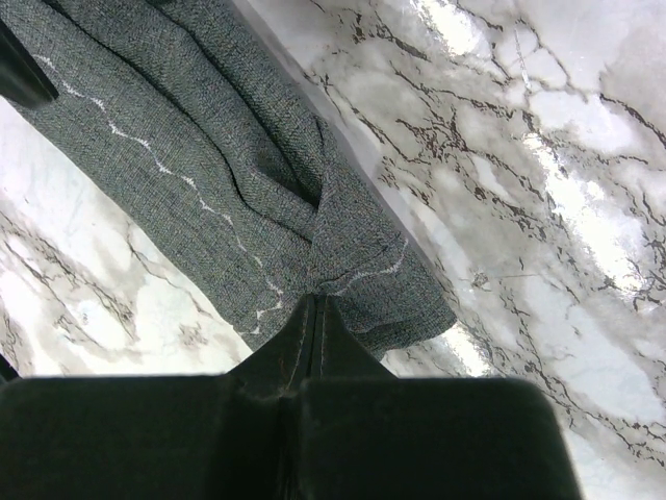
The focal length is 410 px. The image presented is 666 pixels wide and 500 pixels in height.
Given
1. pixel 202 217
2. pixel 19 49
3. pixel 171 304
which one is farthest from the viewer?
pixel 171 304

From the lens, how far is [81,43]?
0.475ft

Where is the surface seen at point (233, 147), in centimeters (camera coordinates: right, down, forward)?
(-3.5, -3.6, 14.1)

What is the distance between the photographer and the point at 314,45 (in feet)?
0.47

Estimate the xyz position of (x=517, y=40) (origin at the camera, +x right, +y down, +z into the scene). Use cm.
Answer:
(5.7, -6.6, 12.6)

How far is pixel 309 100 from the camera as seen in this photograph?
0.496 ft

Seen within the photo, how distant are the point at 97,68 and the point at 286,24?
2.79 inches

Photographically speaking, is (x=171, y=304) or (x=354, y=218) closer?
(x=354, y=218)

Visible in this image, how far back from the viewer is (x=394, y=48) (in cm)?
13.7

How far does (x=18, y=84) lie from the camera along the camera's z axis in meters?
0.09

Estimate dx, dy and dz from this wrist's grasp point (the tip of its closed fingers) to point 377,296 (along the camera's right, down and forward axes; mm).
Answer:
(21, -4, -2)

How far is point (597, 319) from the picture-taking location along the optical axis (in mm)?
147

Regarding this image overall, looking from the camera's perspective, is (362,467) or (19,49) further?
(19,49)

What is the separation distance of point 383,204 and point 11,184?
194 mm

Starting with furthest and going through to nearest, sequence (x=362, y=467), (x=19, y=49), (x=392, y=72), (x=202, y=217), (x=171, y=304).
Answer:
(x=171, y=304) > (x=202, y=217) > (x=392, y=72) > (x=19, y=49) > (x=362, y=467)

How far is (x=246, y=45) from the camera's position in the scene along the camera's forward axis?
139 mm

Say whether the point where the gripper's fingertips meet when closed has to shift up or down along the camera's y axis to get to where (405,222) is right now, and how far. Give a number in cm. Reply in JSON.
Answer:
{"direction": "up", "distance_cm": 3.1}

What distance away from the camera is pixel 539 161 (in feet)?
0.45

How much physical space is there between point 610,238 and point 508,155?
44 mm

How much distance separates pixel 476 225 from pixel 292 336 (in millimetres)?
83

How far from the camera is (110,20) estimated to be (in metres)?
0.14

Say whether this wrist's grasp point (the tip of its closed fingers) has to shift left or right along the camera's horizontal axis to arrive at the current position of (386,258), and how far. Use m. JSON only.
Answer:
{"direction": "right", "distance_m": 0.024}

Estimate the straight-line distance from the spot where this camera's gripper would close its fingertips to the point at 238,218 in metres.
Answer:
0.04

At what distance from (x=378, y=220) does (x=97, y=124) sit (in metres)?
0.11

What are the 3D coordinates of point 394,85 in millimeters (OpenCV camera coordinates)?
(20, -58, 141)

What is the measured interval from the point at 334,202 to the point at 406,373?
0.08 metres

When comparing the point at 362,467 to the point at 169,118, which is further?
the point at 169,118
